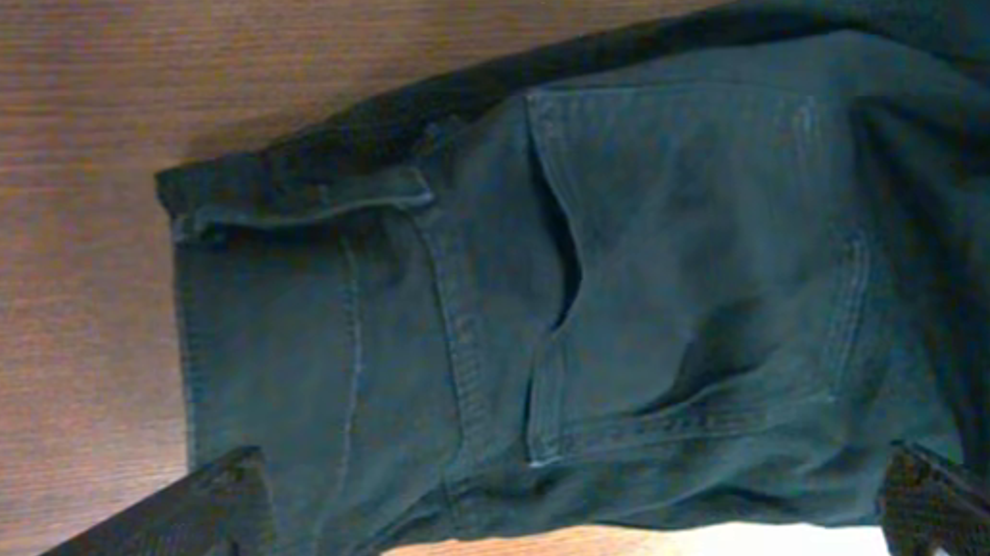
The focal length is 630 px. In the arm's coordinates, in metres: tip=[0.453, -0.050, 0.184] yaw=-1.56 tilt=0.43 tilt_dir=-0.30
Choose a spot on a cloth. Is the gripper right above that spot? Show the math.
Cloth: pixel (714, 248)
Going straight down, the gripper lands at: (531, 346)
Error right in the picture: about 0.071 m
Error up in the picture: about 0.031 m
Picture right, in the arm's axes = (cos(yaw), sin(yaw)) = (cos(-1.56), sin(-1.56)) = (0.011, -1.000)
Picture up, in the arm's axes = (-sin(yaw), cos(yaw)) = (1.000, 0.011)
Move = error right * picture right + error up * picture up = 0.071 * (0.011, -1.000) + 0.031 * (1.000, 0.011) = (0.032, -0.071) m
New position = tip + move = (0.453, -0.050) + (0.032, -0.071) = (0.485, -0.121) m
Distance to move = sqrt(0.032^2 + (-0.071)^2) = 0.078 m
Lined up (within 0.02 m)? 0.078 >= 0.02, so no
